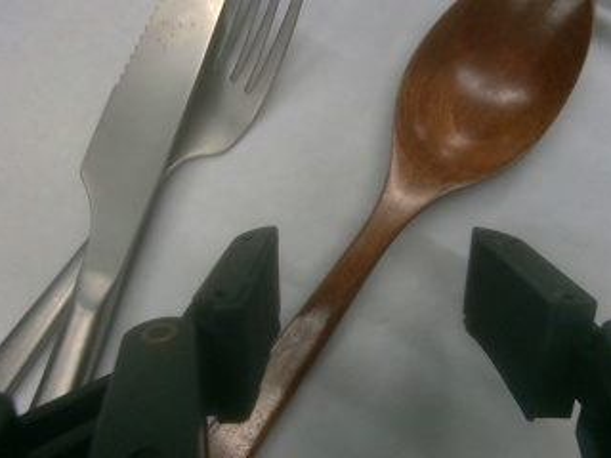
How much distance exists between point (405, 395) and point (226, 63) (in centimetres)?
10.9

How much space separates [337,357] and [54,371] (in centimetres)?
8.0

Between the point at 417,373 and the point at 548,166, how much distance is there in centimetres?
7.0

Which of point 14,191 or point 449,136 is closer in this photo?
point 449,136

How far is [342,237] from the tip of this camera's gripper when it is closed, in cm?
1.2

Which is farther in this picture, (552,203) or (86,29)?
(86,29)

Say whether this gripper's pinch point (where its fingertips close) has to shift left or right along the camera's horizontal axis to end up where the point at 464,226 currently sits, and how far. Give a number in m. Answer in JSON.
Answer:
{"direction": "right", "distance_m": 0.029}

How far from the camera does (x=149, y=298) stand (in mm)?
126

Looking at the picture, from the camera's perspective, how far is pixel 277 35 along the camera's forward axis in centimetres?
12.6

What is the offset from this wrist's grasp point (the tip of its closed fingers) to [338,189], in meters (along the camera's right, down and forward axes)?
(-0.007, -0.020, 0.010)

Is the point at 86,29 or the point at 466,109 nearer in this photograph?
the point at 466,109

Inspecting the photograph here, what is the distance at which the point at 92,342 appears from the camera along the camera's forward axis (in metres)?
0.120

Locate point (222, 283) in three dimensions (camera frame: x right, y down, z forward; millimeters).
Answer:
(-14, 10, 74)

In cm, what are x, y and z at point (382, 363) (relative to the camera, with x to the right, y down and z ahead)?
(2.2, 3.8, 11.6)

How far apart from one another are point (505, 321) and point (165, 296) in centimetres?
9.3

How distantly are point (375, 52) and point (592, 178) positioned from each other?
2.89 inches

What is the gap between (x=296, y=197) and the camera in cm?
12.3

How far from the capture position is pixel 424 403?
11.3cm

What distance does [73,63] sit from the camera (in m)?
0.135

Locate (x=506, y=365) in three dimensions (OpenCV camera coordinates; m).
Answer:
(0.040, 0.027, 0.079)

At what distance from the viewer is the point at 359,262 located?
0.359ft

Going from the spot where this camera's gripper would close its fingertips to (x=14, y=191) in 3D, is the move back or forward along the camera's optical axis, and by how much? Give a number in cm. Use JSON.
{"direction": "forward", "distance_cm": 2.3}

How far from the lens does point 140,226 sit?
12.1cm

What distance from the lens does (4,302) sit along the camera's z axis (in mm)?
131

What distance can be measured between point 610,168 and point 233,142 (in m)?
0.109
